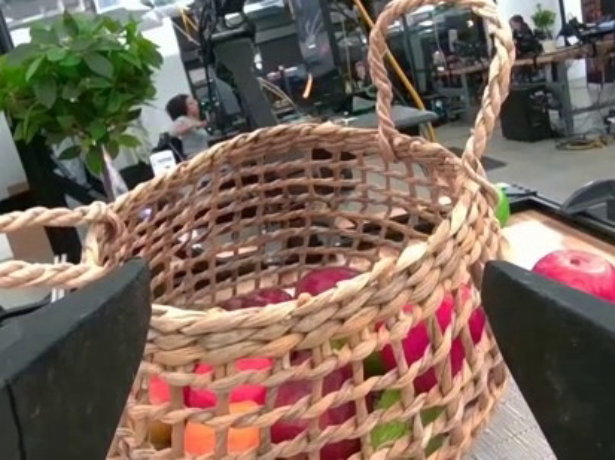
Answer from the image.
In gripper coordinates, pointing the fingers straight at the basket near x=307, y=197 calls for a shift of 1.5cm to the right and 11.2cm down.
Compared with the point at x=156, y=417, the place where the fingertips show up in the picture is higher.
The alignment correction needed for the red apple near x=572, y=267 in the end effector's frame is 23.3cm to the right and 14.1cm down.
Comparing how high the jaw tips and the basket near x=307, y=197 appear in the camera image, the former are lower.
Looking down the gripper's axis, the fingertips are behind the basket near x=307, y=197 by 34.7cm.
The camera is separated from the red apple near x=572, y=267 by 40.0cm.
